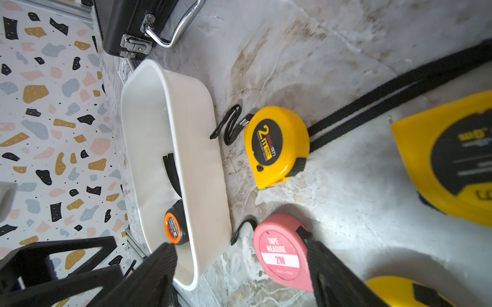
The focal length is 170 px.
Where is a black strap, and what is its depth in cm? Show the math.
Pixel: (170, 164)
Endpoints: (167, 155), (176, 191)
Apparent span = sqrt((176 - 167)**2 + (191 - 155)**2) = 37 px
True span ~ 6.3 cm
Distance from the camera = focal length * true span / apparent span = 170 * 6.3 / 37 = 28.9 cm
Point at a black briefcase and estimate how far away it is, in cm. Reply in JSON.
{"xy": [132, 20], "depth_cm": 23.5}
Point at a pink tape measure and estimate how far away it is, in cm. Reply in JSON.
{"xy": [280, 248], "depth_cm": 15.4}
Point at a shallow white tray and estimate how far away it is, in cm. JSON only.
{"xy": [185, 116], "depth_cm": 17.7}
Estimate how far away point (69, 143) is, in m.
0.564
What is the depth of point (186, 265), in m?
0.230
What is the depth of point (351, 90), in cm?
11.9
